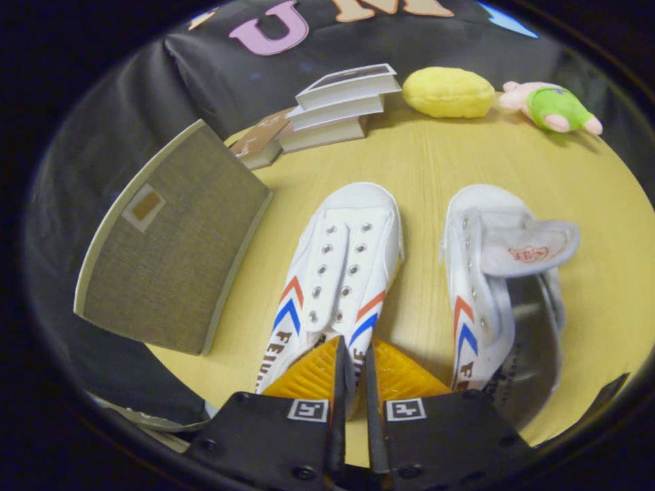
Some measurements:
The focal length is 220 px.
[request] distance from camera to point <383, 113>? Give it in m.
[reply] ~0.369 m
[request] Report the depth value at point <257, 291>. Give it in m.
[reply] ~0.249 m
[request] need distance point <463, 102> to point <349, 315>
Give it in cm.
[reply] ~38.0 cm
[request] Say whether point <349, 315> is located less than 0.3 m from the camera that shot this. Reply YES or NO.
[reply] YES
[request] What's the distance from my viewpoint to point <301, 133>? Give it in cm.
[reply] ~35.8 cm
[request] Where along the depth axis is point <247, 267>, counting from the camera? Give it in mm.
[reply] ~278 mm
